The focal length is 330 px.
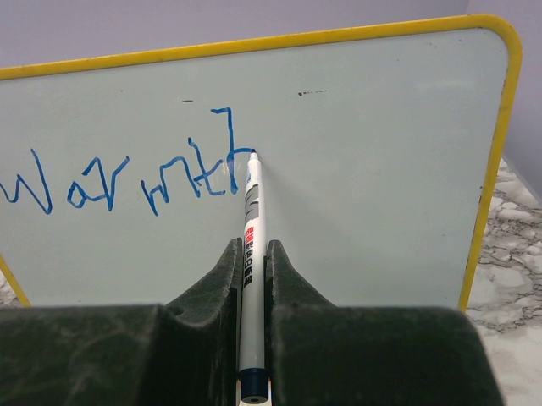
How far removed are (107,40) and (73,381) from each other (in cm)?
60.2

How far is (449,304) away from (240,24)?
486mm

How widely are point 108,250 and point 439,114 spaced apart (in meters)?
0.227

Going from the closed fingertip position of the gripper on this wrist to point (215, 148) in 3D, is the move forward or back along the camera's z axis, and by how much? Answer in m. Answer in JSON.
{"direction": "forward", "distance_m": 0.043}

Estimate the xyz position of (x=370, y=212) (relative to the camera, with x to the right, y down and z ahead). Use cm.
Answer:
(5.9, 0.4, 20.3)

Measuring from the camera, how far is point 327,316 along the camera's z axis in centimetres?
3.5

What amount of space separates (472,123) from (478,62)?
0.101ft

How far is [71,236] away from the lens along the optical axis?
9.02 inches

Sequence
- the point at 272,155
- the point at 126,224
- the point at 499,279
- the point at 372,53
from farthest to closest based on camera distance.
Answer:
the point at 499,279 > the point at 126,224 > the point at 272,155 > the point at 372,53

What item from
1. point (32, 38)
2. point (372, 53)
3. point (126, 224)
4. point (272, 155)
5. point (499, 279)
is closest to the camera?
point (372, 53)

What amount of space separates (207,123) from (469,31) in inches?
5.49

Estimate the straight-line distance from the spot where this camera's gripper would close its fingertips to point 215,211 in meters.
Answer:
0.072

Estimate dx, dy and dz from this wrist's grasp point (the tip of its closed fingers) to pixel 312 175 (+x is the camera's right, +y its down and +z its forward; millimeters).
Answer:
(28, -37, 46)

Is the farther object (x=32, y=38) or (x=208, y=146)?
(x=32, y=38)

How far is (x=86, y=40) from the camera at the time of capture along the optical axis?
50.7 cm

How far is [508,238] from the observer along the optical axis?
1.242ft

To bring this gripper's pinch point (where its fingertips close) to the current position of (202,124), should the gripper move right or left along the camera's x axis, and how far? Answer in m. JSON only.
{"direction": "left", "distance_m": 0.034}

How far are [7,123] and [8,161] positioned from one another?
0.025 metres

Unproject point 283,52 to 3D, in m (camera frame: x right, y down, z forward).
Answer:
(0.005, -0.077, 0.166)

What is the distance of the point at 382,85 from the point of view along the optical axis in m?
0.170

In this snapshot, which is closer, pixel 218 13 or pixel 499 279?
pixel 499 279

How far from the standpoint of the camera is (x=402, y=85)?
6.66 inches

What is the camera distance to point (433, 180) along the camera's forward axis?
0.190 meters

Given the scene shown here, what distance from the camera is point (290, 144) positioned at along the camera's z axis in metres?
0.188

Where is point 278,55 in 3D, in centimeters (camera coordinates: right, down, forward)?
(0.2, -7.6, 16.7)

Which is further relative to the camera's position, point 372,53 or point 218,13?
point 218,13

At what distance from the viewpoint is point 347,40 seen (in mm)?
162
